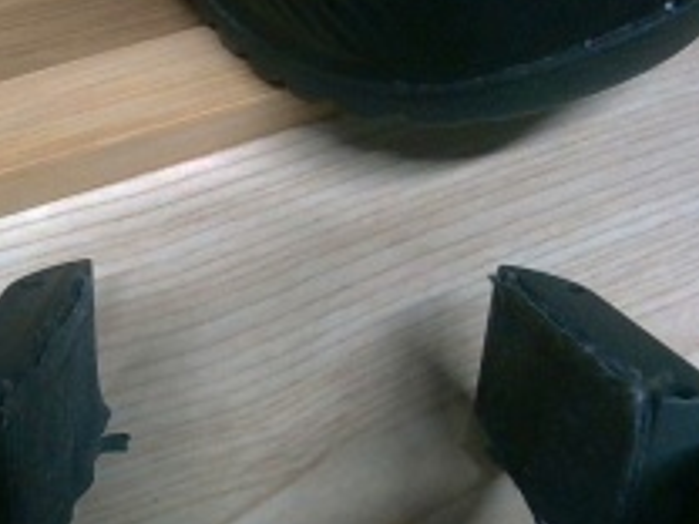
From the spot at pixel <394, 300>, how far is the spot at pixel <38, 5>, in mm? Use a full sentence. The distance separating the spot at pixel <394, 300> and the spot at pixel <38, 5> is roughly 88 millimeters.
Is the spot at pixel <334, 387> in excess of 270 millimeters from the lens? no
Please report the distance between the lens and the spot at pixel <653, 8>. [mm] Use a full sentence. From the lens, the spot at pixel <653, 8> is about 107 millimeters away.
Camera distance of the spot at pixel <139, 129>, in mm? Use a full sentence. The distance between the lens and the spot at pixel <139, 129> is 116 millimeters.
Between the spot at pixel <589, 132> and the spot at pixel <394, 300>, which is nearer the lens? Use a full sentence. Comparing the spot at pixel <394, 300> with the spot at pixel <589, 132>, the nearer to the camera is the spot at pixel <394, 300>.
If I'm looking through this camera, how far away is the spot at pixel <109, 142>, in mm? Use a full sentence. Relative to the camera, the spot at pixel <109, 142> sits at a depth of 114 millimeters.
